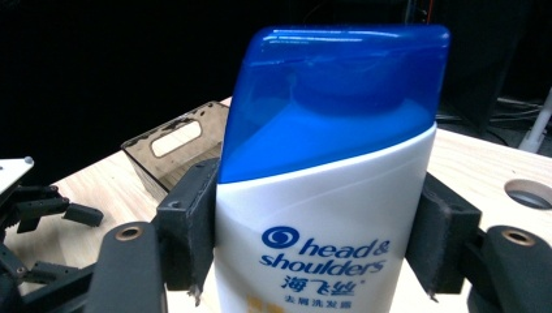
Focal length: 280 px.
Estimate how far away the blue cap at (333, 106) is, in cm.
5.9
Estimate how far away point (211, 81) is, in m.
1.027
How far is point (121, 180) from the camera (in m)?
0.442
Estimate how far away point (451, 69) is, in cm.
150.3
